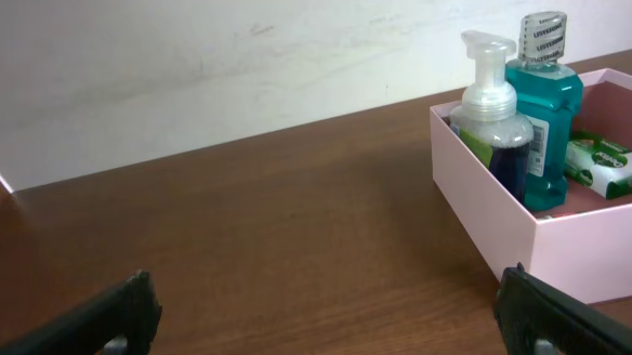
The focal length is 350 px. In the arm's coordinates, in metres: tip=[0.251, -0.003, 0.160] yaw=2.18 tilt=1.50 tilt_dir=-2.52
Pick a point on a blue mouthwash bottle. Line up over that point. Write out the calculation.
Blue mouthwash bottle: pixel (547, 82)
Going straight down, the gripper lands: below the image
Error right in the image ≈ 0.169 m
Error up in the image ≈ 0.207 m
Image right, in the arm's axes = (cos(yaw), sin(yaw)) = (cos(2.18), sin(2.18)) = (-0.572, 0.820)
Image up, in the arm's axes = (-sin(yaw), cos(yaw)) = (-0.820, -0.572)
Move = error right * image right + error up * image up = 0.169 * (-0.572, 0.820) + 0.207 * (-0.820, -0.572) = (-0.266, 0.020) m
New position = tip + move = (0.251, -0.003) + (-0.266, 0.020) = (-0.015, 0.017) m
Length of the move = sqrt((-0.266)^2 + 0.020^2) = 0.267 m
Lined up before the move (within 0.02 m)? 0.267 >= 0.02, so no
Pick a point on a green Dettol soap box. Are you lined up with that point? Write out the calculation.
Green Dettol soap box: pixel (608, 168)
Going straight down, the gripper lands: below the image
Error right in the image ≈ 0.240 m
Error up in the image ≈ 0.215 m
Image right, in the arm's axes = (cos(yaw), sin(yaw)) = (cos(2.18), sin(2.18)) = (-0.572, 0.820)
Image up, in the arm's axes = (-sin(yaw), cos(yaw)) = (-0.820, -0.572)
Move = error right * image right + error up * image up = 0.240 * (-0.572, 0.820) + 0.215 * (-0.820, -0.572) = (-0.314, 0.074) m
New position = tip + move = (0.251, -0.003) + (-0.314, 0.074) = (-0.063, 0.071) m
Length of the move = sqrt((-0.314)^2 + 0.074^2) = 0.323 m
Lined up (within 0.02 m)? 0.323 >= 0.02, so no
